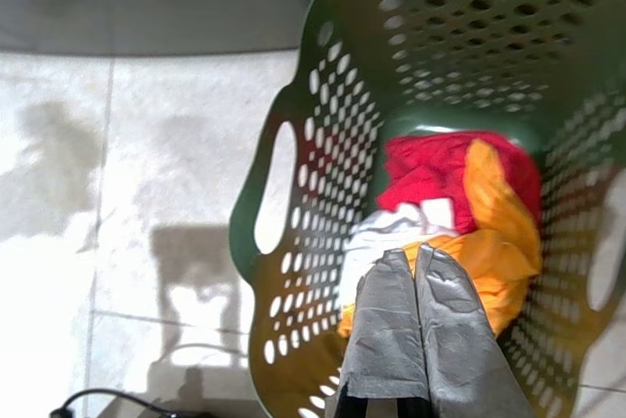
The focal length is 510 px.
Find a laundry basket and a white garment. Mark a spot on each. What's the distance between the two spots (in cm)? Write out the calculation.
Laundry basket: at (530, 69), depth ≈ 53.2 cm
White garment: at (391, 229), depth ≈ 57.1 cm
Gap across the image ≈ 21.9 cm
Depth gap = 57.1 - 53.2 = 3.9 cm
Total distance = √(gap across the image² + depth gap²) = √(21.9² + 3.9²) = 22.2 cm
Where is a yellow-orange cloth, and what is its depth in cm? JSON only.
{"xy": [499, 253], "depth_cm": 50.8}
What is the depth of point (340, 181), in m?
0.548
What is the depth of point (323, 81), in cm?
45.0
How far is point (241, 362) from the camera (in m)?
0.731
